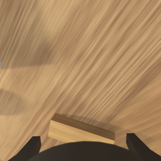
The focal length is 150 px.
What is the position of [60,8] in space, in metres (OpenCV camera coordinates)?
(-0.020, -0.071, 0.145)

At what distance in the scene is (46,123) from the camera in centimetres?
20.6

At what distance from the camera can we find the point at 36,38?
0.531ft

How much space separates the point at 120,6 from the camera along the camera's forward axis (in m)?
0.133

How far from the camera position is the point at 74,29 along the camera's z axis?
5.88 inches

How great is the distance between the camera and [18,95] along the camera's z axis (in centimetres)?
19.8

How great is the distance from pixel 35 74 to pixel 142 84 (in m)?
0.123

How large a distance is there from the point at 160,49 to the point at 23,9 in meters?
0.143

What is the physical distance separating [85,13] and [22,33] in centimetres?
7.3

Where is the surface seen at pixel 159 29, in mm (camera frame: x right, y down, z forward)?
(72, -47, 133)

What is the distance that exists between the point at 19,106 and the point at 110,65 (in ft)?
0.444

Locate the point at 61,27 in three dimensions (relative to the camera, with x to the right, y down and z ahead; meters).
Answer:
(-0.020, -0.055, 0.151)

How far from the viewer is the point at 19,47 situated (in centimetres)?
17.1

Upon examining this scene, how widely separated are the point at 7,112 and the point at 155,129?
0.200 meters

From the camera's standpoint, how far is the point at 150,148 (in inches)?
7.33

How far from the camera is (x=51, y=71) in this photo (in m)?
0.174

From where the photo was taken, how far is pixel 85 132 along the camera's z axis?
7.03 inches

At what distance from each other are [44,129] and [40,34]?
130mm
